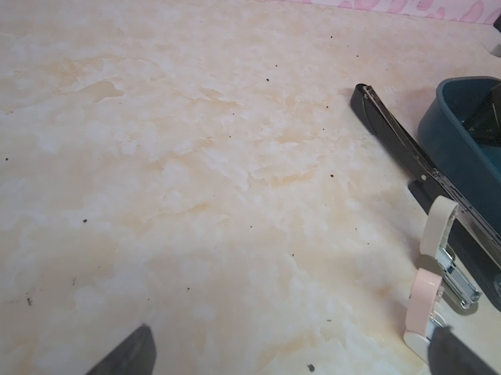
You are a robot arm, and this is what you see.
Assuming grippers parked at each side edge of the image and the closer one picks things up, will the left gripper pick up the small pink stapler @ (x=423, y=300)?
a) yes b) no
b

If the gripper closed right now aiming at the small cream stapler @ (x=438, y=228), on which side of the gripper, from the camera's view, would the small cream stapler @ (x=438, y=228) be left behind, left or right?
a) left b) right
b

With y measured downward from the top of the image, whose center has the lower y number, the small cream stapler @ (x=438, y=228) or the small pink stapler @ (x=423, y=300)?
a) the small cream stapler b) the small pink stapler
a

